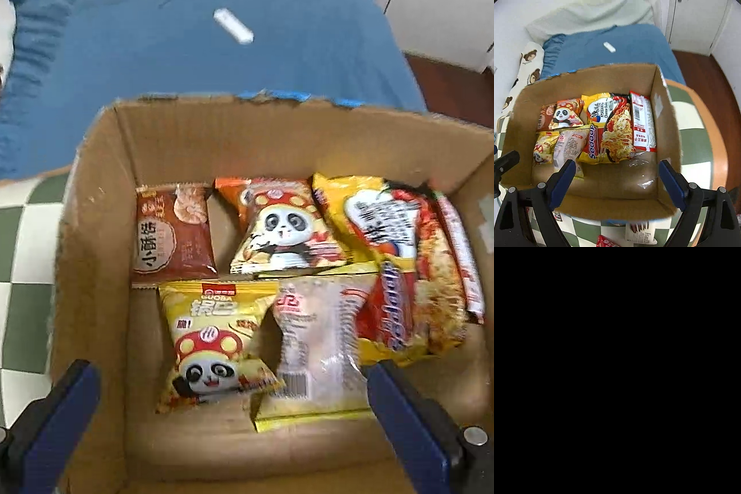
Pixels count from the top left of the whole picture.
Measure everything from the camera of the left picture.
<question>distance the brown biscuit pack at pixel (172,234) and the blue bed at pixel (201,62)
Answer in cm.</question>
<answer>About 71.6 centimetres, straight-line.</answer>
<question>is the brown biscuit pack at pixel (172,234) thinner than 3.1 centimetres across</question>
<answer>no</answer>
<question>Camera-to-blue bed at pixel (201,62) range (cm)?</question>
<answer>79.5 centimetres from the camera.</answer>
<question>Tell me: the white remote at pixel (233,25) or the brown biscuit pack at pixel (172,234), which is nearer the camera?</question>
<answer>It looks like the brown biscuit pack is nearer.</answer>
